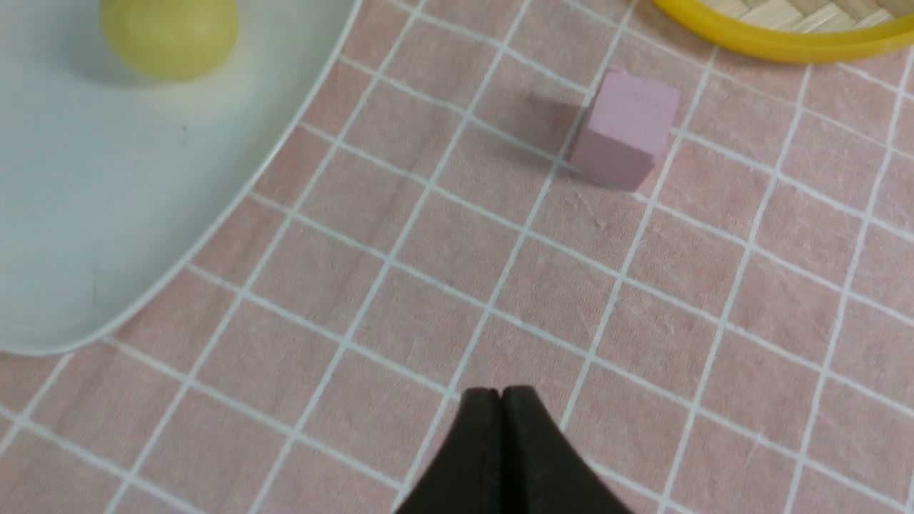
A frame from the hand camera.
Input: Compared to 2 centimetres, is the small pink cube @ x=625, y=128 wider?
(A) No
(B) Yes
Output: (B)
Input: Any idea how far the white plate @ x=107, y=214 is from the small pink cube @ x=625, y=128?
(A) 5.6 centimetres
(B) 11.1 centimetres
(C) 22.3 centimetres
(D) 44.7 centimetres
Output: (C)
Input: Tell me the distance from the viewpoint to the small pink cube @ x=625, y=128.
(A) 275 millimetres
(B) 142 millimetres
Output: (A)
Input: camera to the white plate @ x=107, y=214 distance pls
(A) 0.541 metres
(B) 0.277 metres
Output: (B)
